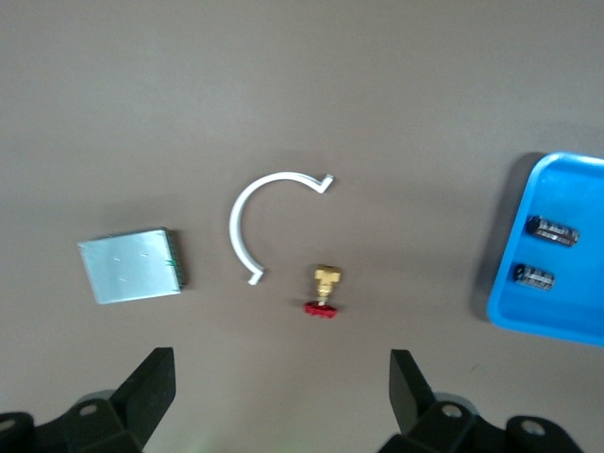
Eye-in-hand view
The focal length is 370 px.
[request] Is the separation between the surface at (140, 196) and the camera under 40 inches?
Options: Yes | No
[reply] Yes
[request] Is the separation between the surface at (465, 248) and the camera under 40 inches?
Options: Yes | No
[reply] Yes
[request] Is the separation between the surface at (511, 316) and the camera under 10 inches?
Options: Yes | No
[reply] No
